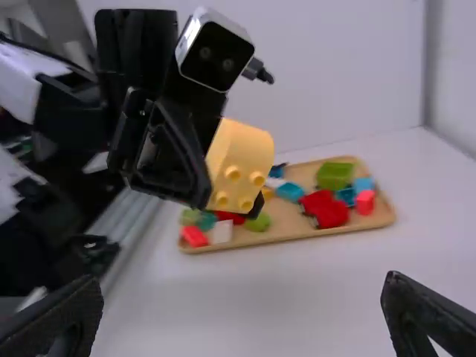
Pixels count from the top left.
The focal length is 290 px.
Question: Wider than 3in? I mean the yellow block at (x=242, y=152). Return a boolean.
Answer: False

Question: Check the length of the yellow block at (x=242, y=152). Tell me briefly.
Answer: Maybe 1.9in.

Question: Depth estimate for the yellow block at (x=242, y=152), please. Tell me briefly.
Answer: Around 6.1in.

